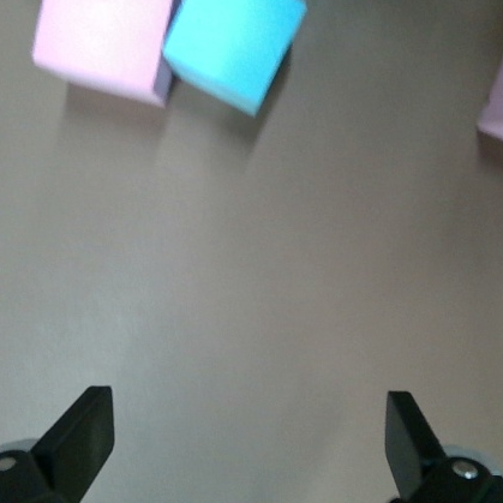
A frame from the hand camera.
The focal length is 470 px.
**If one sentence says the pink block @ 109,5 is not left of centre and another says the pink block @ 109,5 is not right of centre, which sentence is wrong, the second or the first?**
the first

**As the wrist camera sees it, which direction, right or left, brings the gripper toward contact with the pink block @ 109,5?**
left

